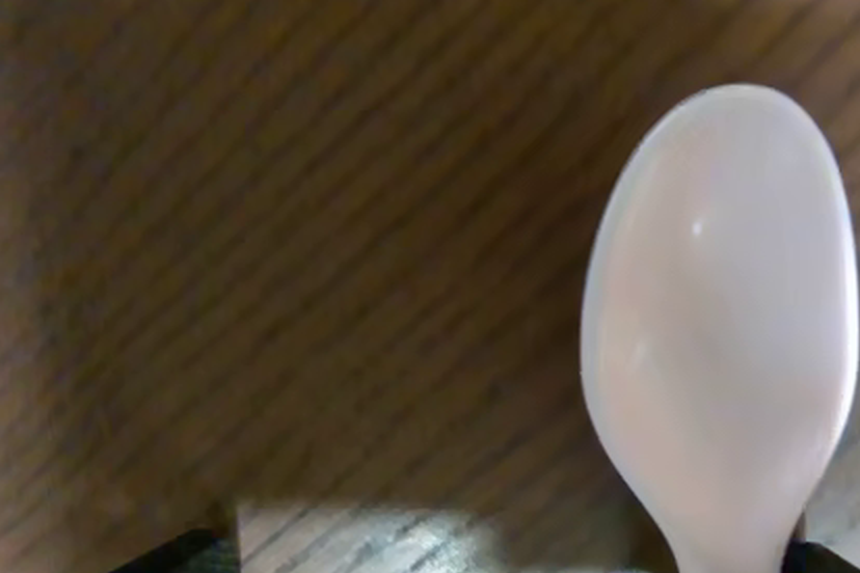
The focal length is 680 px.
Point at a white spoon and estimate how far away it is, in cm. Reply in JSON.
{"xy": [726, 368], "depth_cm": 8.0}
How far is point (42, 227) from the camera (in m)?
0.086
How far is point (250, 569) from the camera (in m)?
0.096
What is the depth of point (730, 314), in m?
0.079
